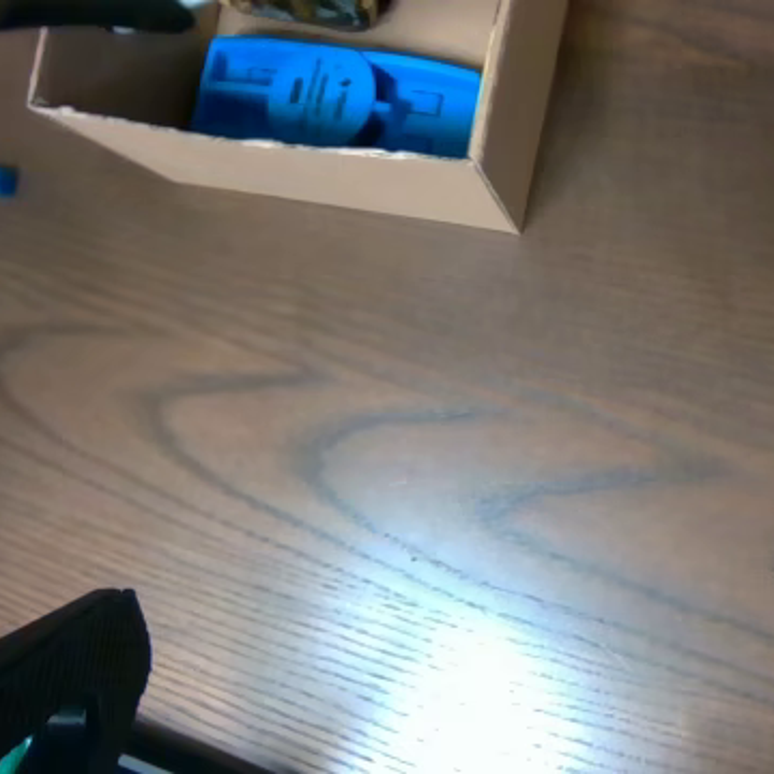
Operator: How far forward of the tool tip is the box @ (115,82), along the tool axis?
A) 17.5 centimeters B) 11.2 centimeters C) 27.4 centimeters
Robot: C
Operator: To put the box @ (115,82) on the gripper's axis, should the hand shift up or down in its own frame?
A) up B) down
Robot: A
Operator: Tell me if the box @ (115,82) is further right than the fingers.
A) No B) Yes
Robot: A
